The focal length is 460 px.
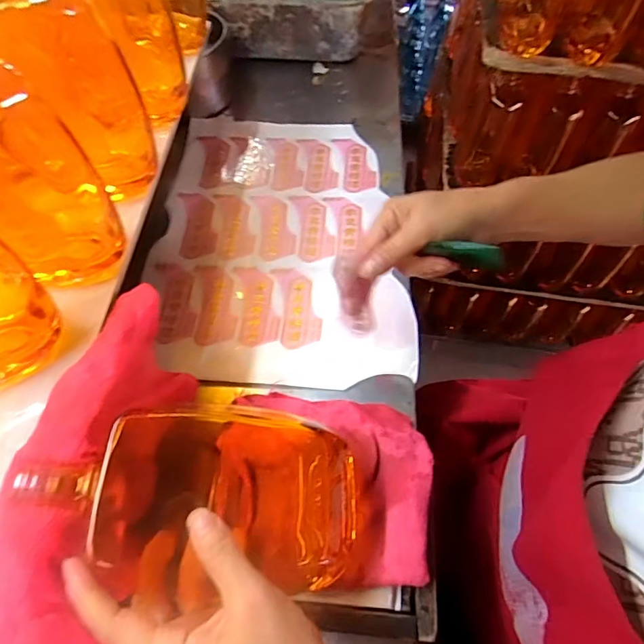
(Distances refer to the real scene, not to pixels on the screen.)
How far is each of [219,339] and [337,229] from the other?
0.620 ft

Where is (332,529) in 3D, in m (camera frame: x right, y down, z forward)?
(0.007, 0.140, 0.313)

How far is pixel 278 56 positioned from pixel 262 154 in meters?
0.208

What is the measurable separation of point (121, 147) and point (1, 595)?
337 mm

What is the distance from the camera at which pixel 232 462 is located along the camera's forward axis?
1.103ft

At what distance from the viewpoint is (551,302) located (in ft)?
3.034

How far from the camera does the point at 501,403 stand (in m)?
0.515

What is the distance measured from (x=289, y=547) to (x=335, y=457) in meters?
0.067

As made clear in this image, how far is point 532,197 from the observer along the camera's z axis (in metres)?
0.366

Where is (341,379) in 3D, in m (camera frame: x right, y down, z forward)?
(0.018, 0.054, 0.438)

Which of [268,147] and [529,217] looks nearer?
[529,217]

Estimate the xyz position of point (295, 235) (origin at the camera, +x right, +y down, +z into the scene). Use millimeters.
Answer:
(-31, -101, 539)

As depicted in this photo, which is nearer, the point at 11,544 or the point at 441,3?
the point at 11,544

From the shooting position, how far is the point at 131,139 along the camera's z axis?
404 millimetres

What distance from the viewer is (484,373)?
1191 mm

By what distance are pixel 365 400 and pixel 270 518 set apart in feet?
0.465

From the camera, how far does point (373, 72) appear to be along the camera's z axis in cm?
72.5

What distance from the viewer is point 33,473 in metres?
0.268

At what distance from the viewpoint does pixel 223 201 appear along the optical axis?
0.572m

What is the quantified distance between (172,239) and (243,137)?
0.642ft

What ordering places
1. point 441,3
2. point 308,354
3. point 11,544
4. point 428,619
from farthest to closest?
1. point 441,3
2. point 308,354
3. point 428,619
4. point 11,544

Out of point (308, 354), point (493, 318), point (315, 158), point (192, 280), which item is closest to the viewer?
point (308, 354)

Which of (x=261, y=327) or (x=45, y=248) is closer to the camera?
(x=45, y=248)
